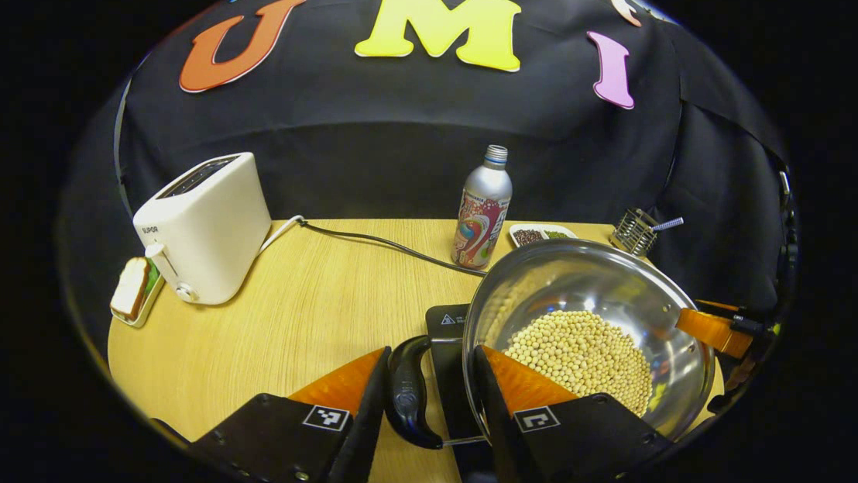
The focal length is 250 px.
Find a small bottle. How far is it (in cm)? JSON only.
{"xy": [485, 199], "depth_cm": 26.8}
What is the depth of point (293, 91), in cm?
31.5
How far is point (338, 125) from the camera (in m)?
0.39
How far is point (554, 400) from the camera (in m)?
0.08
